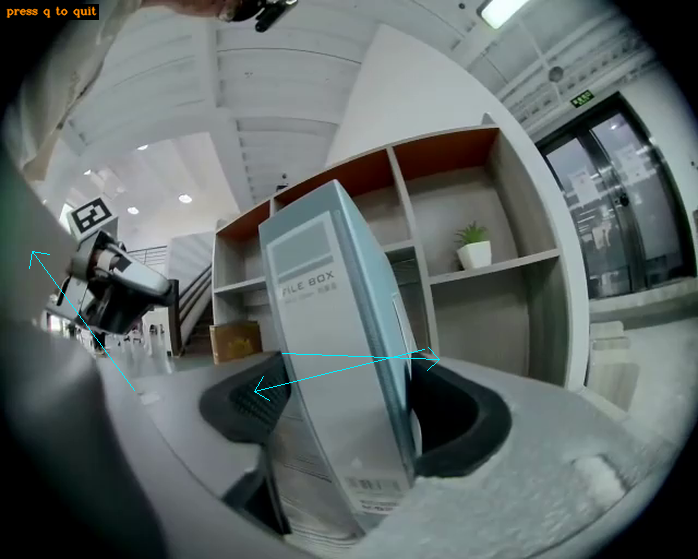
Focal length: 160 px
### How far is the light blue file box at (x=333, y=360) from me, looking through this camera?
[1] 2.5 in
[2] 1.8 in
1

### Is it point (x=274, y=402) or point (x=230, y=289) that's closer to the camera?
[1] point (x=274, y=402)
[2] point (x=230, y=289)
1

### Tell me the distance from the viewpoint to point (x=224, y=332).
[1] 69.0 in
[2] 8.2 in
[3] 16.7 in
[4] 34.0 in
3

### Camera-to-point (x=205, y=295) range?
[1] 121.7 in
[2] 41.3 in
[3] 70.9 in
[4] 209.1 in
1

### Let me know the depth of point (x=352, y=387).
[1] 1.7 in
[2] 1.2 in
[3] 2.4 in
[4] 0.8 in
3

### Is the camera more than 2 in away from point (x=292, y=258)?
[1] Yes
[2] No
1

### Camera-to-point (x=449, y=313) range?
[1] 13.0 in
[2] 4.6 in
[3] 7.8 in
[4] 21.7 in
1

